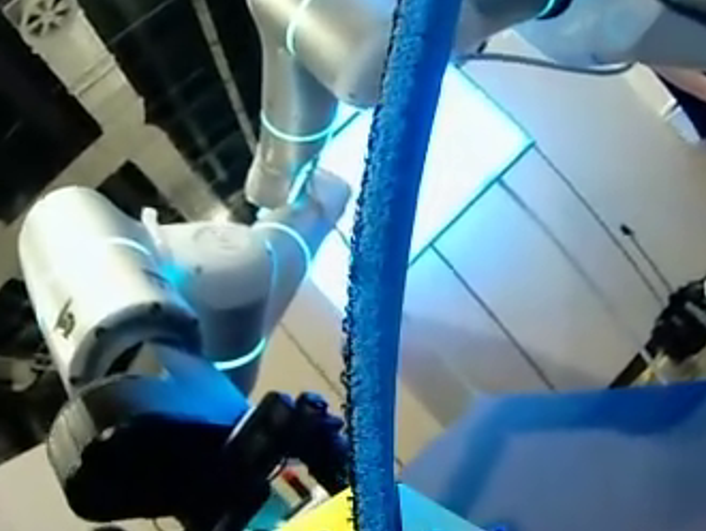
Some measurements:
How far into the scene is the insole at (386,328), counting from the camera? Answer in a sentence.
Looking through the camera, the insole at (386,328) is about 0.07 m away.
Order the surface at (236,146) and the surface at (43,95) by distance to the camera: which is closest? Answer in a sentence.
Of the surface at (236,146) and the surface at (43,95), the one in front from the camera's view is the surface at (43,95).
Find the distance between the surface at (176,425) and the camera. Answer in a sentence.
Looking through the camera, the surface at (176,425) is about 0.16 m away.
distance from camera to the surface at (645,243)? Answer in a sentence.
In camera coordinates, the surface at (645,243) has a depth of 2.06 m.
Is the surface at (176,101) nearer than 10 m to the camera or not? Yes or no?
yes
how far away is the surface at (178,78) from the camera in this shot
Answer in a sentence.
From the viewpoint of this photo, the surface at (178,78) is 4.30 m away.
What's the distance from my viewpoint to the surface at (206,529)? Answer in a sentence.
The depth at the surface at (206,529) is 0.19 m.
